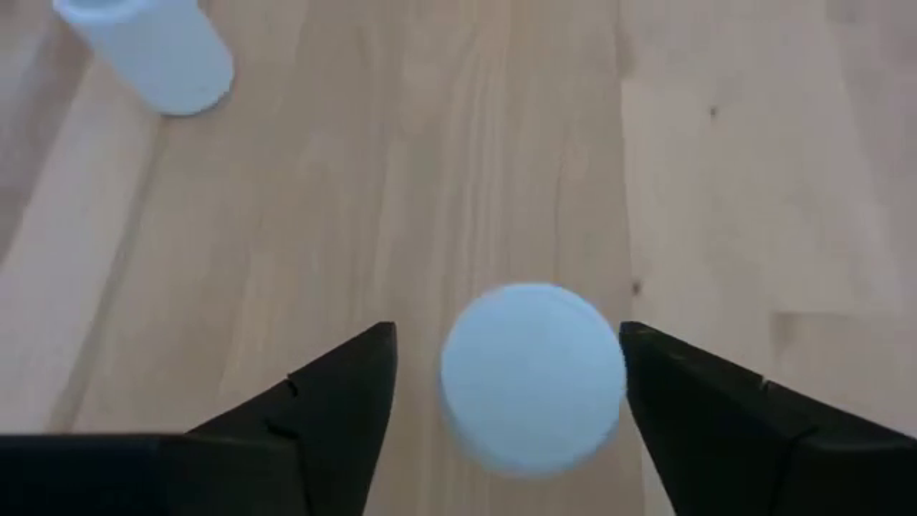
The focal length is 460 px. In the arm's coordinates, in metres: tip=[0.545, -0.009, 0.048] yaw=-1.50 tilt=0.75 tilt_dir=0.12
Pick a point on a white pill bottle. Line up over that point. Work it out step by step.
White pill bottle: at (533, 376)
Where the gripper would land: (504, 339)
Gap right in the picture ≈ 0.004 m
Gap up in the picture ≈ -0.012 m
Picture right, in the arm's axes = (cos(yaw), sin(yaw)) = (cos(-1.50), sin(-1.50)) = (0.071, -0.997)
Picture up, in the arm's axes = (-sin(yaw), cos(yaw)) = (0.997, 0.071)
Move = gap right · picture right + gap up · picture up = 0.004 · (0.071, -0.997) + (-0.012) · (0.997, 0.071) = (-0.012, -0.005) m
Goal = tip + move = (0.545, -0.009) + (-0.012, -0.005) = (0.533, -0.014) m
Length of the move = √((-0.012)² + (-0.005)²) = 0.013 m
Lined up before moving (within 0.02 m)? 0.013 < 0.02, so yes
